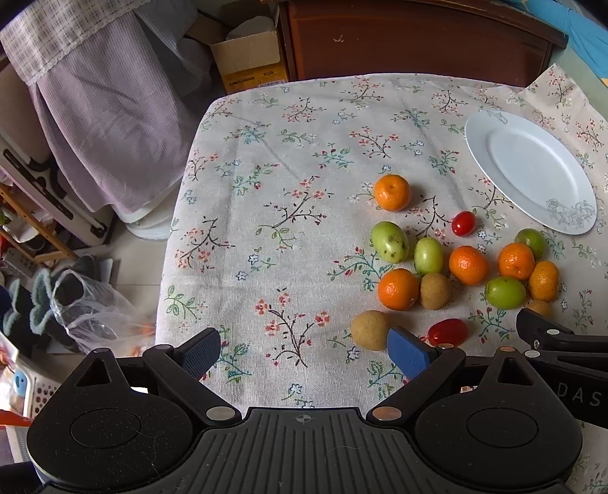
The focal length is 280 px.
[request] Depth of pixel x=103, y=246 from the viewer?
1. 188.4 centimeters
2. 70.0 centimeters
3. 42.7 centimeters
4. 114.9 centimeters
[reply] 2.
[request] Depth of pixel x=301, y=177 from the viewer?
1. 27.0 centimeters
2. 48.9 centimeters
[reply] 1.
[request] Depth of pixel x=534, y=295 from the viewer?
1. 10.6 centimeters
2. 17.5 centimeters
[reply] 2.
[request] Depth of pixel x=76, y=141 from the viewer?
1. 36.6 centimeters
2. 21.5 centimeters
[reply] 1.
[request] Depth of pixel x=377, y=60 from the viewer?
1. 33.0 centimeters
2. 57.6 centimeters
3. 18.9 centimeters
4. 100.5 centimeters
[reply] 1.
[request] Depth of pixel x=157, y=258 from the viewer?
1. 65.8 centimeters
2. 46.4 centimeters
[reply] 1.
